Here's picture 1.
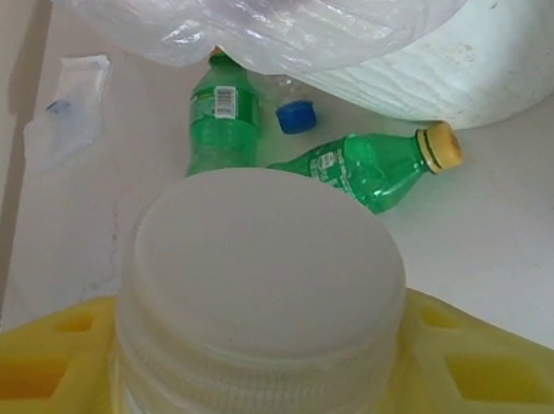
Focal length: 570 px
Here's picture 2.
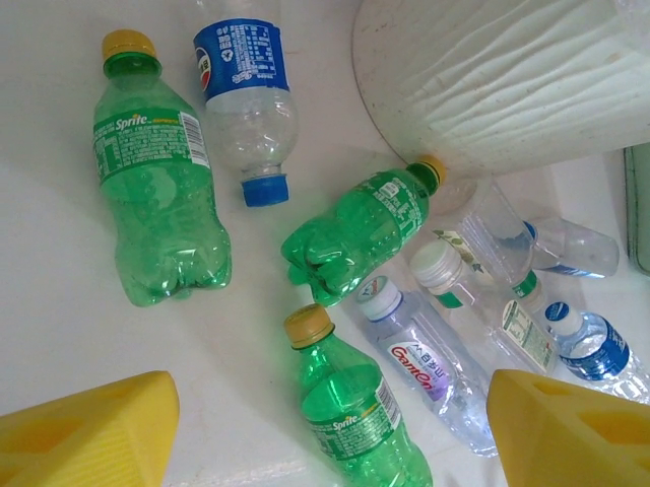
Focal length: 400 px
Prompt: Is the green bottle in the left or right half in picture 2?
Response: left

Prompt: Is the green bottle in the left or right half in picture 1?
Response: right

